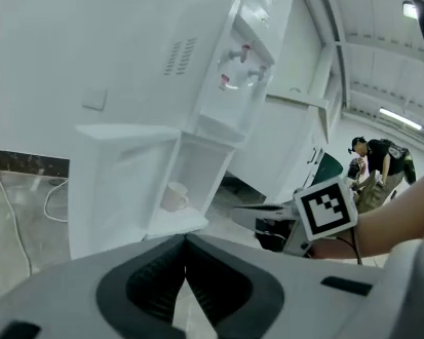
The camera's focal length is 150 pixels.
In the real scene, the surface at (118, 111) and the surface at (309, 111) are separated by 95.6 cm, point to point.
In the real scene, the surface at (187, 144) and the surface at (275, 200) are separated by 59.5 cm, point to point.
In the real scene, the surface at (289, 129) and the surface at (98, 106) are separated by 96.6 cm, point to point.
The camera is separated from the surface at (118, 111) by 56.2 cm.
From the viewpoint of this photo, the surface at (187, 144) is 65.8 cm away.
The distance from the camera to the surface at (276, 82) is 144.5 cm.
The surface at (98, 106) is at a depth of 49.5 cm.
Along the camera's viewing axis, the surface at (309, 111) is 76.5 cm out.
